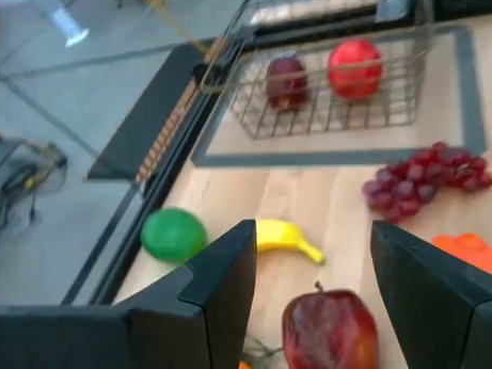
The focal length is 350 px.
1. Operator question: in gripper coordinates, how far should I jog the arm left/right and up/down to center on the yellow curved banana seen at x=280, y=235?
1.2 cm to the left / 13.0 cm down.
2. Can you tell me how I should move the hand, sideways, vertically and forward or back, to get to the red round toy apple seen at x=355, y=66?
7.9 cm to the right / 4.2 cm up / 34.4 cm forward.
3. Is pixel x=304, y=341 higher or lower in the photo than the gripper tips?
Lower.
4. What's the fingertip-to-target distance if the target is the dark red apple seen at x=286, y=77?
40.0 cm.
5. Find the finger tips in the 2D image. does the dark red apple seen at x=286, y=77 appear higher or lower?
Higher.
